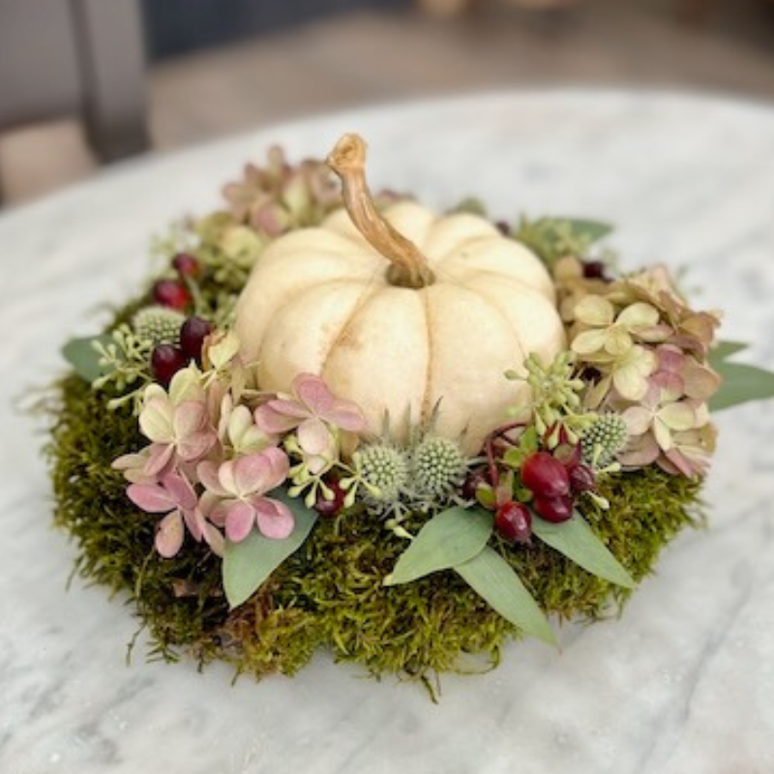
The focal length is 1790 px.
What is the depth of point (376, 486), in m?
0.72
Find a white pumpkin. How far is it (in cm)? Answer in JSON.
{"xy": [401, 310], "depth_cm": 76.4}
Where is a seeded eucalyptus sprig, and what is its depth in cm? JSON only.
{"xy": [555, 398], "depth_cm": 73.6}
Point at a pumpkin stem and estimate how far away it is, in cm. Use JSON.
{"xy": [371, 218], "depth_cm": 76.3}
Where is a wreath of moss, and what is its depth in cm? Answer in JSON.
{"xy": [329, 567], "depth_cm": 72.4}
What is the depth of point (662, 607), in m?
0.79
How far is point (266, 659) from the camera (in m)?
0.73
